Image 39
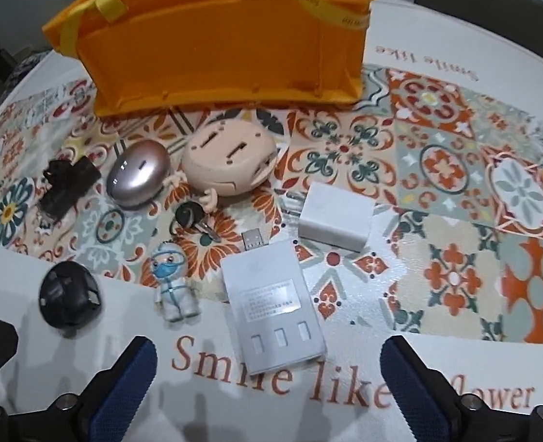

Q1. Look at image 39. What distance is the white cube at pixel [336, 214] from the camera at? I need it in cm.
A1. 19.1 cm

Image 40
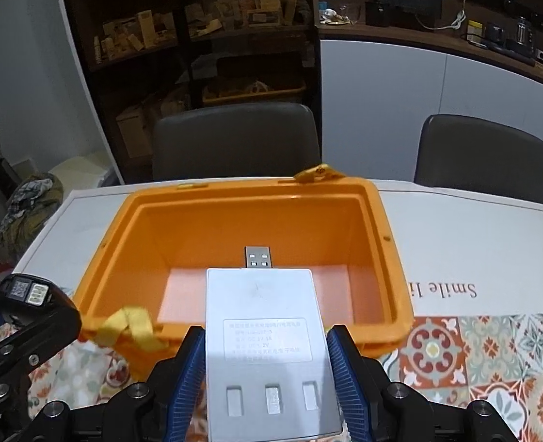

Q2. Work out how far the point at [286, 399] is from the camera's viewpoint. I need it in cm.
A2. 9.0 cm

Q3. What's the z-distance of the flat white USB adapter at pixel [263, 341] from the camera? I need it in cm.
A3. 10.2 cm

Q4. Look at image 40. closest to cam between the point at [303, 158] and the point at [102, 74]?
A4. the point at [303, 158]

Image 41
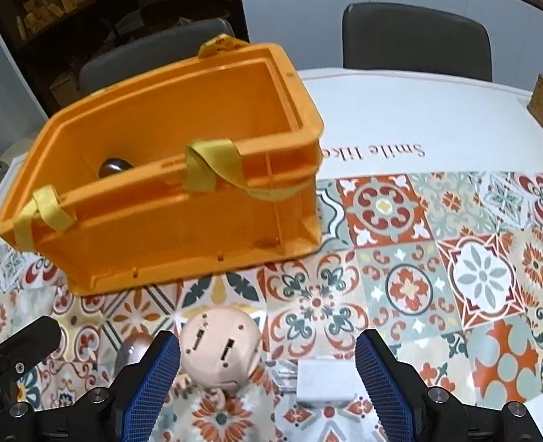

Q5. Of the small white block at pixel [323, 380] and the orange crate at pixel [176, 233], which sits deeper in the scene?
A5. the orange crate

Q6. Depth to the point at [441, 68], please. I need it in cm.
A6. 51.9 cm

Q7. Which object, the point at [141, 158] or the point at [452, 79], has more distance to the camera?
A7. the point at [452, 79]

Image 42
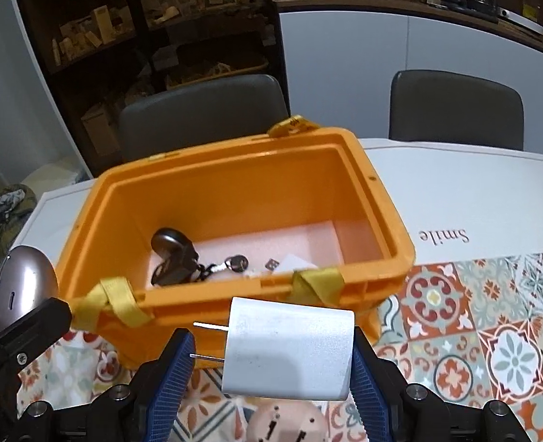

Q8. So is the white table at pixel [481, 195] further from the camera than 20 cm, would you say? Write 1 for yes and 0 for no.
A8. 1

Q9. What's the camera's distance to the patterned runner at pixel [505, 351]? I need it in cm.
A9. 24.4 cm

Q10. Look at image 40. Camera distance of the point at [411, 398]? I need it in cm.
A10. 6.3 cm

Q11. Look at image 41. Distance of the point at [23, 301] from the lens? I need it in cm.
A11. 30.3 cm

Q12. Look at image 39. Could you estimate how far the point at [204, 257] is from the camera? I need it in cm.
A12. 20.8 cm

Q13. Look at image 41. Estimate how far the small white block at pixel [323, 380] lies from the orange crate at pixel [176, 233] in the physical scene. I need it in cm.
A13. 17.1 cm

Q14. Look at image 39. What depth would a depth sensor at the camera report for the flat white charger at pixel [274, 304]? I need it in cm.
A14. 17.1 cm

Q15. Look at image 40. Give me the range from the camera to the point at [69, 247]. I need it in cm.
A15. 51.2 cm

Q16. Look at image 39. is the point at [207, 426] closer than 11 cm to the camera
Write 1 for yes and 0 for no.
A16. 0

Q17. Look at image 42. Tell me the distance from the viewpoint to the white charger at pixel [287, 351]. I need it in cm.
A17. 9.5 cm

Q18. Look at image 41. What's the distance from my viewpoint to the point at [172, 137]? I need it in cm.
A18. 35.3 cm

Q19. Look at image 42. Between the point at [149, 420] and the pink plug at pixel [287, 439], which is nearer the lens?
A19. the point at [149, 420]

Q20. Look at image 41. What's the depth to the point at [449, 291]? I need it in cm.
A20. 25.3 cm

